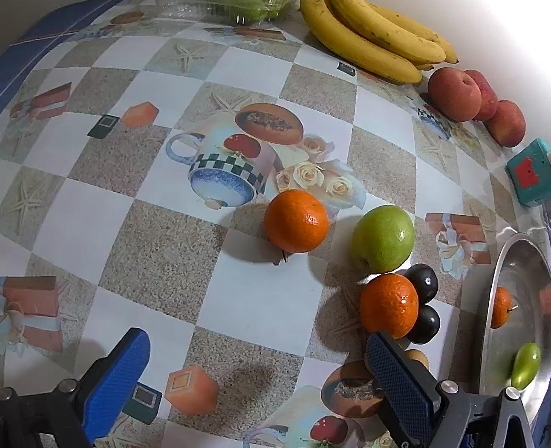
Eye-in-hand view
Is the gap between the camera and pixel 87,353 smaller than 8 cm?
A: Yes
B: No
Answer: B
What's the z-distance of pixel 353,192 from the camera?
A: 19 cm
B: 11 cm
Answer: A
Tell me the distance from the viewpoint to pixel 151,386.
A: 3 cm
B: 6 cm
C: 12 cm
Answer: C
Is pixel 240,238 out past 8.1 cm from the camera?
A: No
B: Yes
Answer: B
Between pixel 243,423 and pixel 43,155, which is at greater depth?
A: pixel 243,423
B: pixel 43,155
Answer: B
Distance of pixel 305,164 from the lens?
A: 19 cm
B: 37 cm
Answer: A
